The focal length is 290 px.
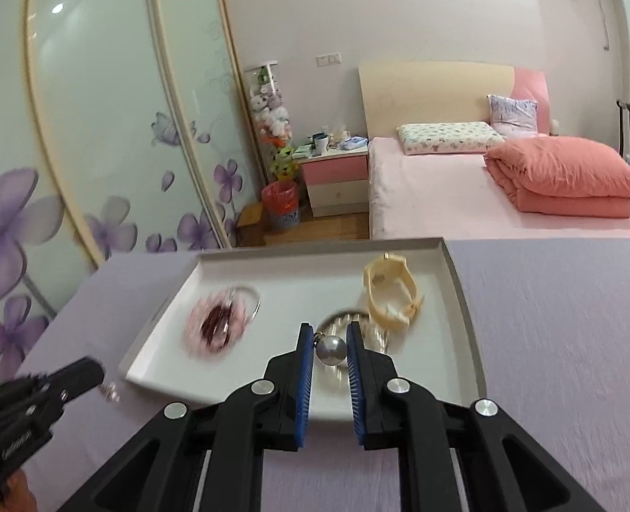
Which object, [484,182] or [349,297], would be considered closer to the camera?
[349,297]

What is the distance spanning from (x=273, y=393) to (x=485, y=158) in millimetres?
1555

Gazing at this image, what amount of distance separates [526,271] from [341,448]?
0.910ft

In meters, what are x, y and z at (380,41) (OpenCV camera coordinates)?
(0.437, -1.509, 1.565)

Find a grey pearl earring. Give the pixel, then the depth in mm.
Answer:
[331,351], 118 mm

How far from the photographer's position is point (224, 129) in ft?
5.609

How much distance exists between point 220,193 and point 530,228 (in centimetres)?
162.0

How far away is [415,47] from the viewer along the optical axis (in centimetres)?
153.9

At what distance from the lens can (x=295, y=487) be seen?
152mm

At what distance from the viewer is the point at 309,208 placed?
2.158m

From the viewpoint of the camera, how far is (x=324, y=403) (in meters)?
0.206

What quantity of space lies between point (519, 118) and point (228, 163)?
204.4 centimetres

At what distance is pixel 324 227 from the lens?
1946 mm

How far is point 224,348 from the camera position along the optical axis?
0.894 feet

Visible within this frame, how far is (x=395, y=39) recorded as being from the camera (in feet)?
5.033

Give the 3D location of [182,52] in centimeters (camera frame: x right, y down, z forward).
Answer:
(-76.7, -114.6, 119.6)

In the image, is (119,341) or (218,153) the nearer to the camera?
(119,341)

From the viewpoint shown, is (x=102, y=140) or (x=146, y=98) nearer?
(x=102, y=140)
